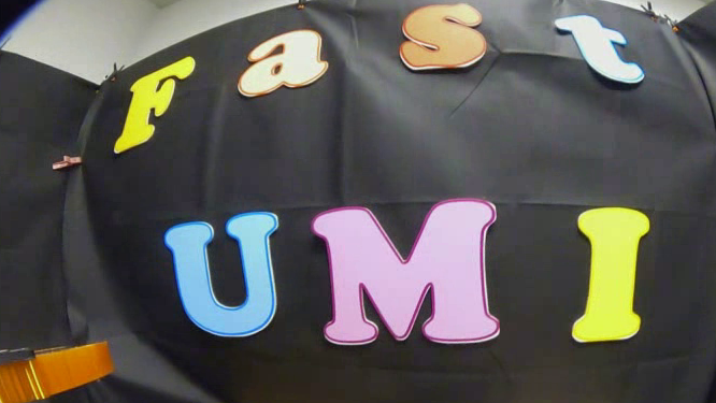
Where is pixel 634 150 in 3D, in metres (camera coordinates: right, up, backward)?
(0.586, 0.171, -0.576)

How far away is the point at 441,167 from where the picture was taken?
2.218 ft

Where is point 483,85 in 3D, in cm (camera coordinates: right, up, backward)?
(26.2, 31.1, -70.7)

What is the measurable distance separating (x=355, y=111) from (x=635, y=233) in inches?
26.11

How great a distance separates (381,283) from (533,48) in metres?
0.739

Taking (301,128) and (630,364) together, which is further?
(301,128)

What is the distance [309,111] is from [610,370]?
93.9 centimetres

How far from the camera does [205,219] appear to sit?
0.808 metres

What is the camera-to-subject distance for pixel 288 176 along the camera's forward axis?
76.9cm

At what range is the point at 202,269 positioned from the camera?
2.551ft

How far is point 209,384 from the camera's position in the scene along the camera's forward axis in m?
0.798

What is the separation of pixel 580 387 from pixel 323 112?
2.953 feet

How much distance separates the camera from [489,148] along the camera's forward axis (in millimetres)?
664

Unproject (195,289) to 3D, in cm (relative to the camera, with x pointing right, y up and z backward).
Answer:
(-41.9, -22.3, -77.7)

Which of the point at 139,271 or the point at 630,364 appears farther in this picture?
the point at 139,271

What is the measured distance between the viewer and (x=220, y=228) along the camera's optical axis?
0.788 m

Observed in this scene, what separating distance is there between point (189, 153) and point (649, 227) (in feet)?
3.716

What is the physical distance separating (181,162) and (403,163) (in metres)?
0.618

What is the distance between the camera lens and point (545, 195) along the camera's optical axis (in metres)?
0.606

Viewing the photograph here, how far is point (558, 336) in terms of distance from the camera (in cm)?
52.8
